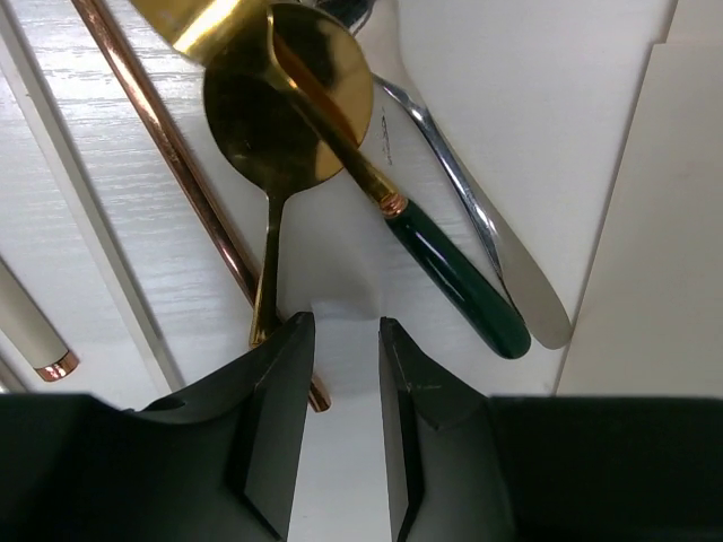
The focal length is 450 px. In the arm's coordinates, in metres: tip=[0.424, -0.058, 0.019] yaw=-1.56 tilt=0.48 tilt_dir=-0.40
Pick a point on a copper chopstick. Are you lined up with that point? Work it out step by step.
Copper chopstick: pixel (106, 33)
Going straight down, the gripper lands at: (341, 317)
Gap right in the image ≈ -0.054 m
Gap up in the image ≈ 0.087 m
Image right, in the arm's axes = (cos(yaw), sin(yaw)) = (cos(-1.56), sin(-1.56)) = (0.011, -1.000)
Image up, in the arm's axes = (-sin(yaw), cos(yaw)) = (1.000, 0.011)
Move = gap right × image right + gap up × image up = -0.054 × (0.011, -1.000) + 0.087 × (1.000, 0.011) = (0.086, 0.055) m
New position = tip + move = (0.424, -0.058) + (0.086, 0.055) = (0.510, -0.003) m
Length of the move = √(0.086² + 0.055²) = 0.102 m
Lined up (within 0.02 m)? 0.102 ≥ 0.02, so no
